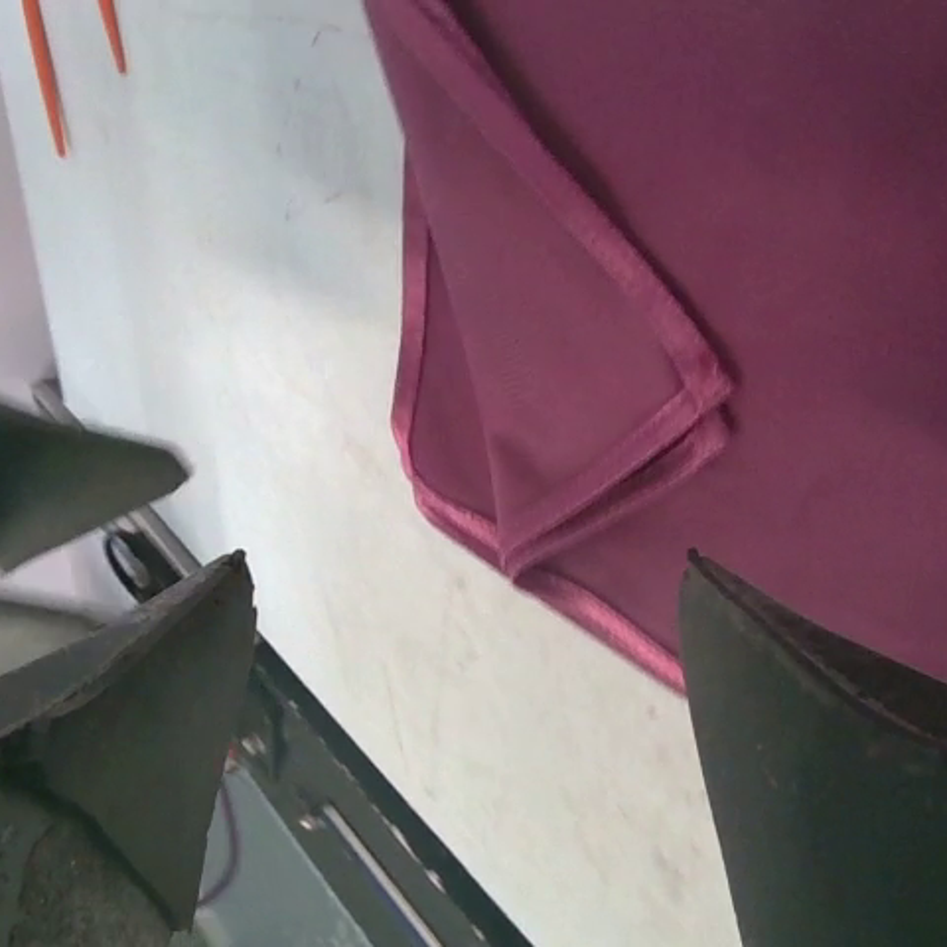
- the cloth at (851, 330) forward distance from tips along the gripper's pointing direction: 4 cm
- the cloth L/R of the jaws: right
